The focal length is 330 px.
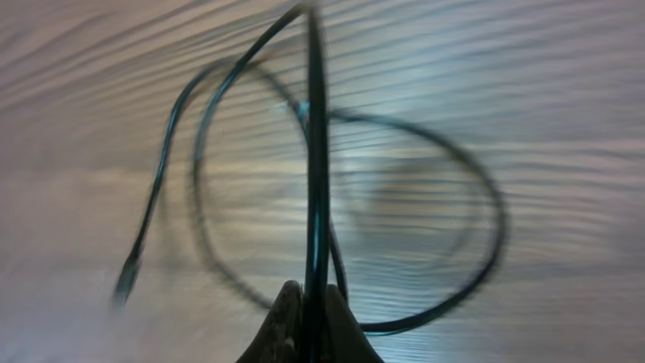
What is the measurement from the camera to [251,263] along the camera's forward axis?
236 millimetres

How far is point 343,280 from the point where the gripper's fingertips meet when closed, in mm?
132

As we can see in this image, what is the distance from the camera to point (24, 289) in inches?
11.43

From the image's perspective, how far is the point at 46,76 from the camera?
0.26m

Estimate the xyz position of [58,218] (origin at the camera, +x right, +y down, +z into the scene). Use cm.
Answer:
(-22.0, 3.2, 27.4)

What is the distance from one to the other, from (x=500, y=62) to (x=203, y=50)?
0.630 feet

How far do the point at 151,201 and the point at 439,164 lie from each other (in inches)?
8.30

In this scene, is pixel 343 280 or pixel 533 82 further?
pixel 343 280

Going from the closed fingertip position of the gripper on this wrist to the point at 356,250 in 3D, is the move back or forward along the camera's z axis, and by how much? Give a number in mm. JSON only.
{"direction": "forward", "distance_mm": 123}

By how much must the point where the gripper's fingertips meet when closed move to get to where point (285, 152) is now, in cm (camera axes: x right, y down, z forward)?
(-2.3, -5.3, 12.7)

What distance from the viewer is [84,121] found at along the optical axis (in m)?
0.26

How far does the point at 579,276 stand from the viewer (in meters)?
0.19

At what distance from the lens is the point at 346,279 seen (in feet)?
0.72

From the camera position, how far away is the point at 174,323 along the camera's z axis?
25.7cm

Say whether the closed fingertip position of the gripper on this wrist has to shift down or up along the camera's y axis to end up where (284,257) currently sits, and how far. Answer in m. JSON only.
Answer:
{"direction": "down", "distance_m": 0.020}

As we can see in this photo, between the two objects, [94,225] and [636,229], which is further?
[94,225]

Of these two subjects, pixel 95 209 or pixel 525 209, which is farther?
pixel 95 209

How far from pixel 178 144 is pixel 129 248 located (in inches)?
3.79

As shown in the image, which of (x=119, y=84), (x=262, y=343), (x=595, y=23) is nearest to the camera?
(x=262, y=343)

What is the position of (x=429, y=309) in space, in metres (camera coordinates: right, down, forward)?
(0.071, 0.083, 0.210)

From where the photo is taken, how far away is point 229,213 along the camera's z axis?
0.775 feet

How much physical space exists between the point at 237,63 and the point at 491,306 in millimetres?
228

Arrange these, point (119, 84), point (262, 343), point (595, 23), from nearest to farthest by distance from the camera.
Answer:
1. point (262, 343)
2. point (595, 23)
3. point (119, 84)

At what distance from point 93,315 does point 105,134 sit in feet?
0.51

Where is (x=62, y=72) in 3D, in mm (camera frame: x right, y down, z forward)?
(-205, -86, 258)

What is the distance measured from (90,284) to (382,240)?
24.7 cm

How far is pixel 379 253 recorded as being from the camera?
0.21 meters
